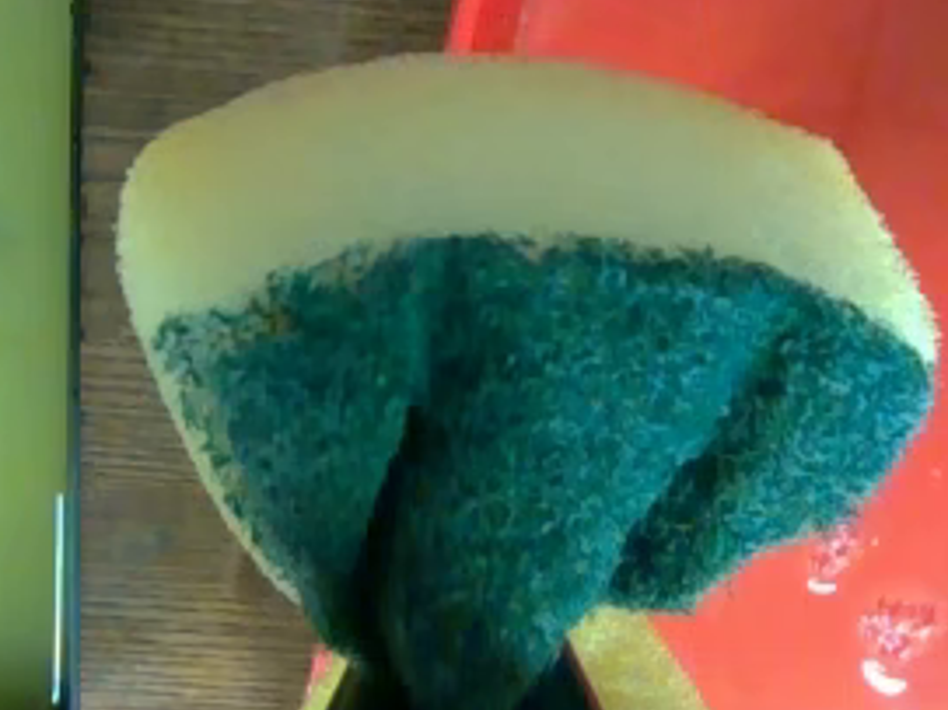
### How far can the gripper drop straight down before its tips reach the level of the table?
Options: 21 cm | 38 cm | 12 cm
12 cm

